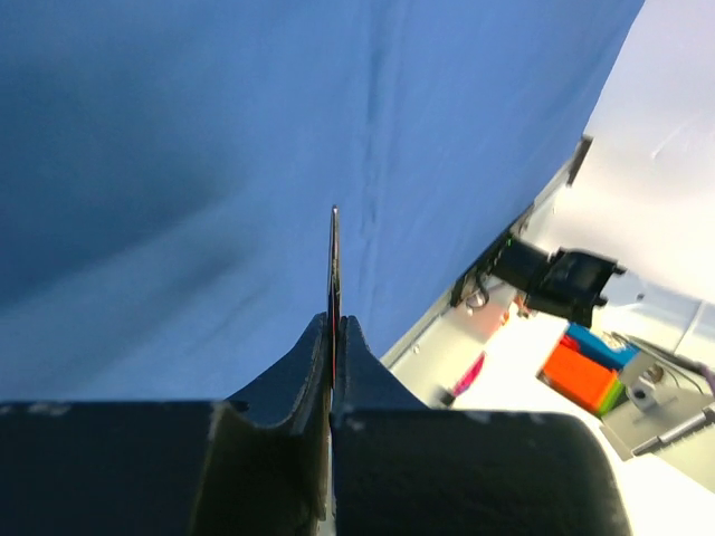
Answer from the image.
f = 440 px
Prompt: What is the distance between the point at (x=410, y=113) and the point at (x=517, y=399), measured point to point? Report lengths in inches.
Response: 108.4 inches

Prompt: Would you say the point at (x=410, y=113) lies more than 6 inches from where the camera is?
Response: yes

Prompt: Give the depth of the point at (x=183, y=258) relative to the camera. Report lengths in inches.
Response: 6.5 inches

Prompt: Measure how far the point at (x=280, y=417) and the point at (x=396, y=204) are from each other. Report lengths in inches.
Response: 9.0 inches

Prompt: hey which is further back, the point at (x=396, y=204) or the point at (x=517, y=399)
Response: the point at (x=517, y=399)

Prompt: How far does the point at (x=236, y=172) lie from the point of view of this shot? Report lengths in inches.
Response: 6.5 inches

